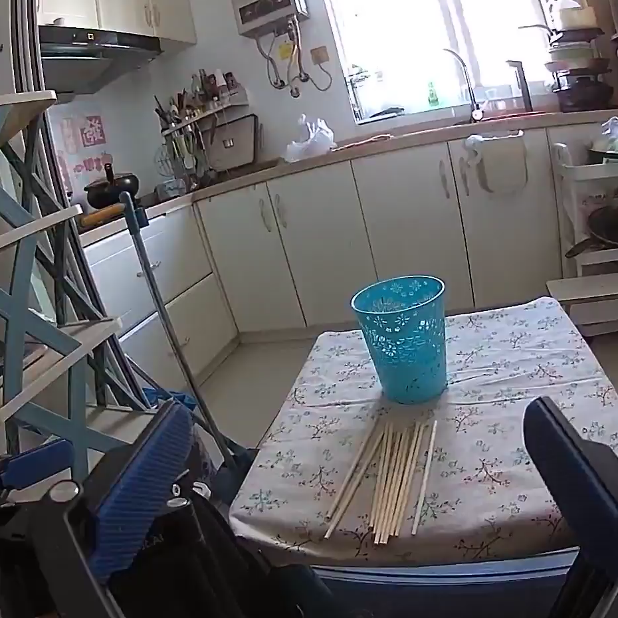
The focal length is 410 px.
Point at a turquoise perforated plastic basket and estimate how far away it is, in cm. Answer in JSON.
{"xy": [412, 345], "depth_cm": 55.1}
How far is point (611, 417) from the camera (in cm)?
43.0
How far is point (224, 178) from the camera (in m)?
2.039
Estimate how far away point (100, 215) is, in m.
0.629
